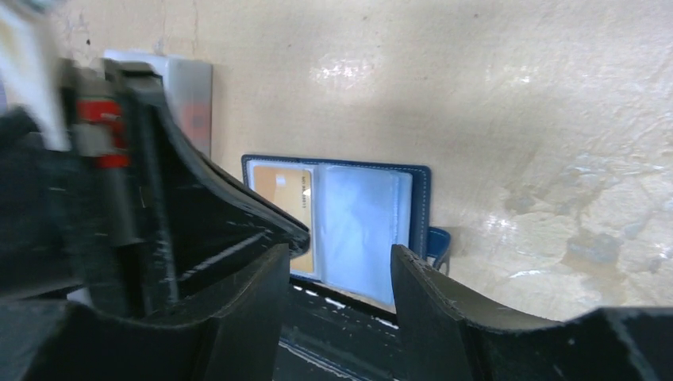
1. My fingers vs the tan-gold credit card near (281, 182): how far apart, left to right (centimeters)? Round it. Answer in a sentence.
Centering the tool tip on the tan-gold credit card near (281, 182) calls for a sideways translation of 5 cm to the left.
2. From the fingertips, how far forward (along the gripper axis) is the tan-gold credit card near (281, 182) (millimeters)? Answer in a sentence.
The fingertips would draw level with the tan-gold credit card near (281, 182) after a forward move of 112 mm.
